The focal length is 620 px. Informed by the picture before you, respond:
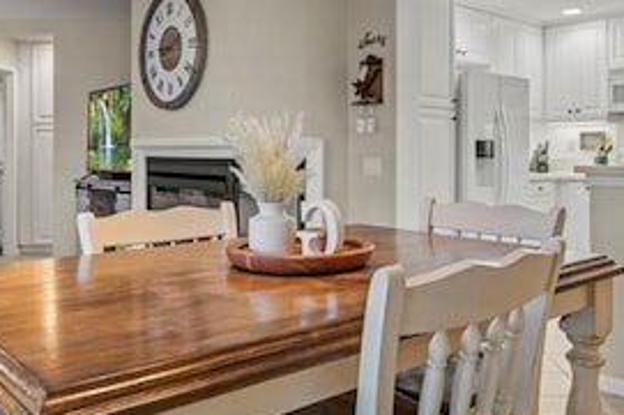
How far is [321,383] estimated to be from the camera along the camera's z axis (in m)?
0.94

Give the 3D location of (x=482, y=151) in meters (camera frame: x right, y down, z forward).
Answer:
(1.27, -0.44, 4.57)

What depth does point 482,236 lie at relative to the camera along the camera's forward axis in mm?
1962

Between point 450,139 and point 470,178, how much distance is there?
40cm

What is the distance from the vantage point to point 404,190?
3.90m

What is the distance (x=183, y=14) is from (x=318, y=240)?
2921mm

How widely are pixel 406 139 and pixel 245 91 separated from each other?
1058 mm

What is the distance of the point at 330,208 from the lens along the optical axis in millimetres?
1378

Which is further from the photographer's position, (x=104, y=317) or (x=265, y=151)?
(x=265, y=151)

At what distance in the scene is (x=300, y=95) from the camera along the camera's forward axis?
12.9 feet

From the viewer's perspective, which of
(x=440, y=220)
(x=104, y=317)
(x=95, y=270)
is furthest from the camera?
(x=440, y=220)

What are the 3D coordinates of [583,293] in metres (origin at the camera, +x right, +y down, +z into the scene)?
(0.61, 0.19, 1.40)

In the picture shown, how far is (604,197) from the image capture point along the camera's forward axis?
294 cm

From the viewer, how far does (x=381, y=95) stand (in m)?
3.91

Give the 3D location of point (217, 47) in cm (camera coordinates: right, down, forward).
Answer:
(-57, -97, 366)

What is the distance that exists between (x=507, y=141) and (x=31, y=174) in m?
5.42

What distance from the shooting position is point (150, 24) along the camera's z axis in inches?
165

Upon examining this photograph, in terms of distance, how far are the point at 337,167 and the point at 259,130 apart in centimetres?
275

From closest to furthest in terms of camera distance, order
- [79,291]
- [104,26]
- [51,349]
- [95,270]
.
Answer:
1. [51,349]
2. [79,291]
3. [95,270]
4. [104,26]

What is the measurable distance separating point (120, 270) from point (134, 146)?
10.6 feet

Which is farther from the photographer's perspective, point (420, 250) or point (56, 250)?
point (56, 250)

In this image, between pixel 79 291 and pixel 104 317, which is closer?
pixel 104 317

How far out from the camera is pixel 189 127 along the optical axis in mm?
3938
